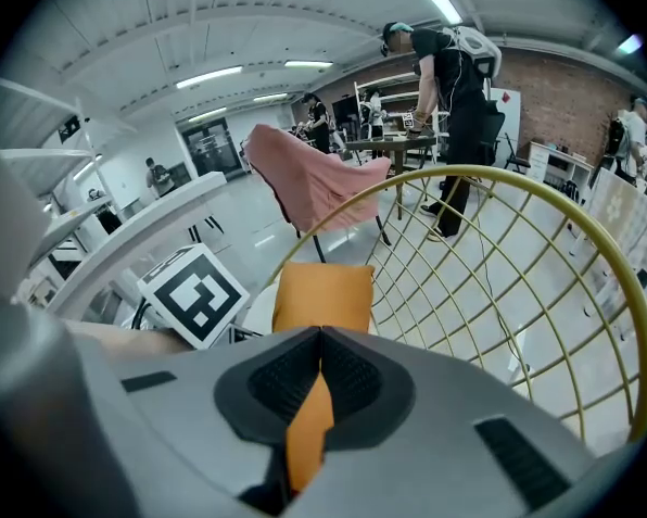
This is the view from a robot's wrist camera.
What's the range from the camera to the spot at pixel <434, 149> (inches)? It's roughly 97.5 inches from the lens.
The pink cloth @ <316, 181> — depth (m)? About 0.668 metres.
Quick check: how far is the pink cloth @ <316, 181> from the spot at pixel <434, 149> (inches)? Best guess: 134.5 inches.
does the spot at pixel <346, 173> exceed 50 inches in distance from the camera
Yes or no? No
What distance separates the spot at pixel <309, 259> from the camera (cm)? 118.8 centimetres.
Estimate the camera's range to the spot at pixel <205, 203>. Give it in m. About 0.279 metres from the camera.
